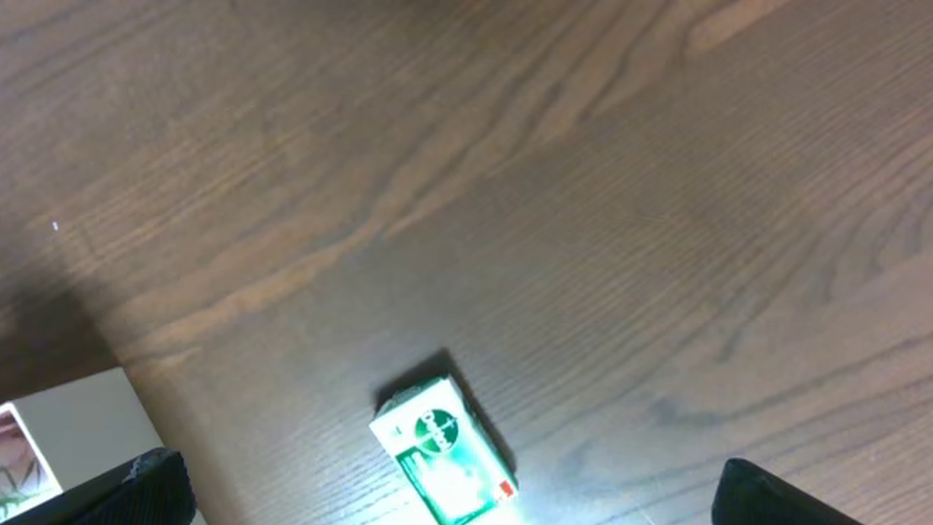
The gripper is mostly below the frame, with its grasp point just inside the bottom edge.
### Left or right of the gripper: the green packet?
left

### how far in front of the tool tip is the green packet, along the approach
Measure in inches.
7.7

